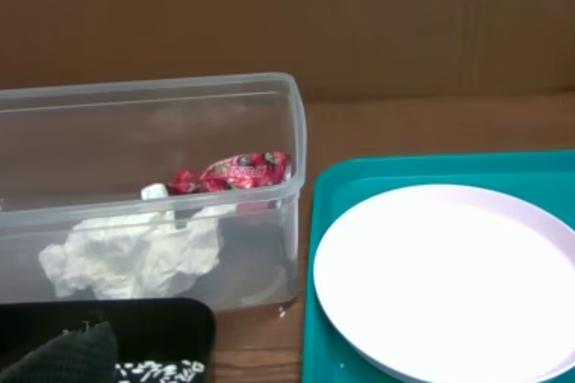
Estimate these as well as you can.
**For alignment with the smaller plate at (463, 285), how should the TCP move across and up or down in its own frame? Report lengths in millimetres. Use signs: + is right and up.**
[75, -146]

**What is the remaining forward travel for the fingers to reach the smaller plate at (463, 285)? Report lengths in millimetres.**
191

